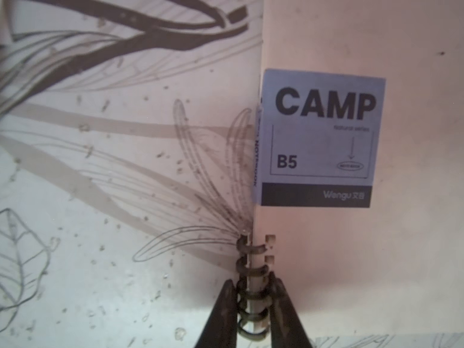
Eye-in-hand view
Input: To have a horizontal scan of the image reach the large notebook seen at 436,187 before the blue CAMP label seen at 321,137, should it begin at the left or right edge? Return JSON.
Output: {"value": "right"}
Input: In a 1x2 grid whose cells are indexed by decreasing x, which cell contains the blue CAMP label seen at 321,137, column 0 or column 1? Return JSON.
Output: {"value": "column 0"}
